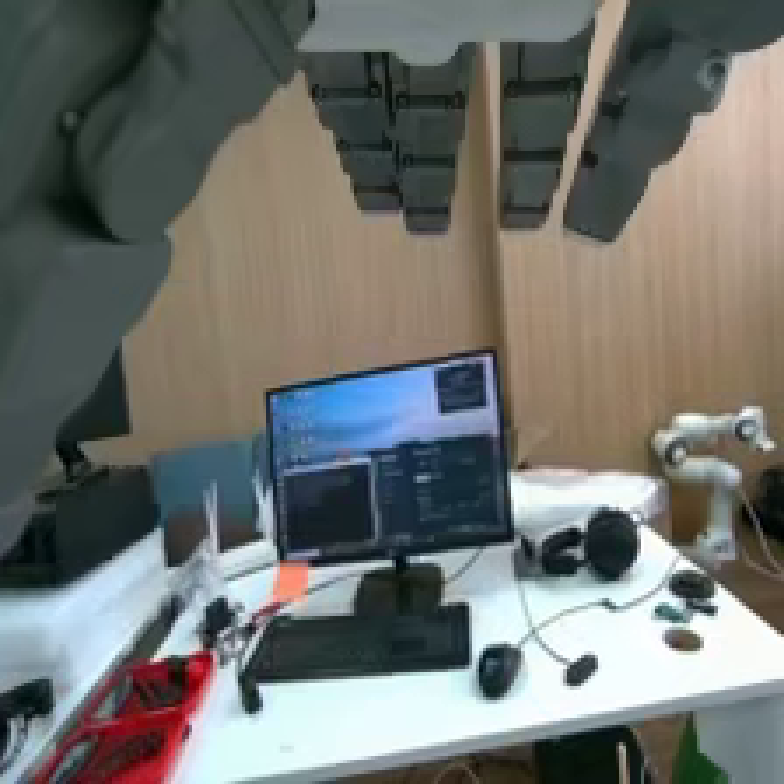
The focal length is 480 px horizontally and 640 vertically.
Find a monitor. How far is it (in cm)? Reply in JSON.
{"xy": [393, 470], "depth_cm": 108.1}
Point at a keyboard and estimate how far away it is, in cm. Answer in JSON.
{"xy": [358, 642], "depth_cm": 94.2}
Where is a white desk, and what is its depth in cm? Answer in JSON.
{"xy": [736, 652], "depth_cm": 78.0}
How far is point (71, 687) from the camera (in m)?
0.976
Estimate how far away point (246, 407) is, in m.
2.816
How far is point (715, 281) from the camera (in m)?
2.624
